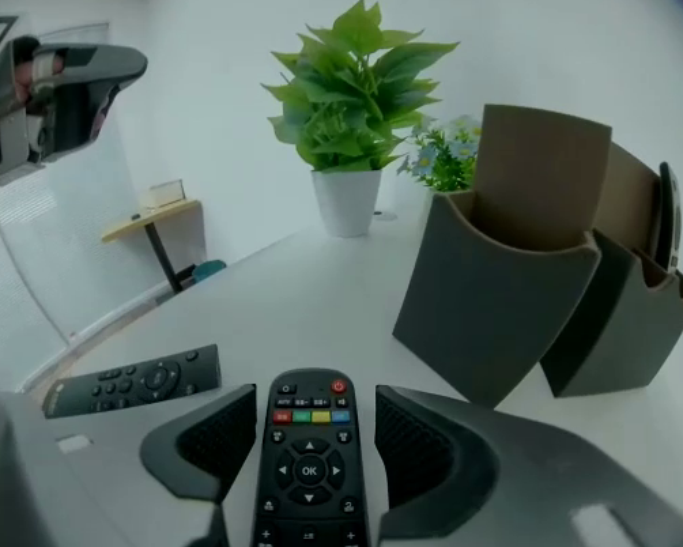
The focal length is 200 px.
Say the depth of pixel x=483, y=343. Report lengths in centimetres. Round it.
9 centimetres
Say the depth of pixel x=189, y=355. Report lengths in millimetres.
102 millimetres
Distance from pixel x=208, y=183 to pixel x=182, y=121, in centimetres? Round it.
41 centimetres
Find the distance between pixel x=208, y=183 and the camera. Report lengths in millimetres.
938 millimetres
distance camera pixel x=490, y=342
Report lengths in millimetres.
90 millimetres
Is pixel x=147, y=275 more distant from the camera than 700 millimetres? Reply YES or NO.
YES
